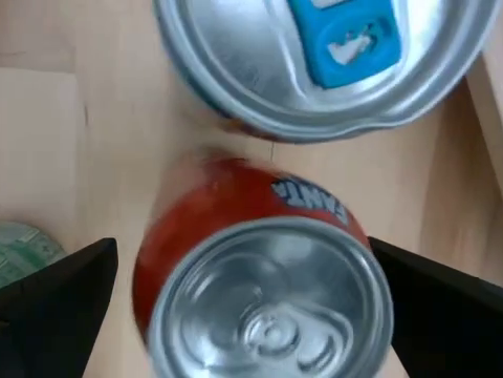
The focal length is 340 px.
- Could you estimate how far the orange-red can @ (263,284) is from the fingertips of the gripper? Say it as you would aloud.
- Forty millimetres.
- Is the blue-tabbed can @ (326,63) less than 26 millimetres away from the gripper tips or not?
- No.
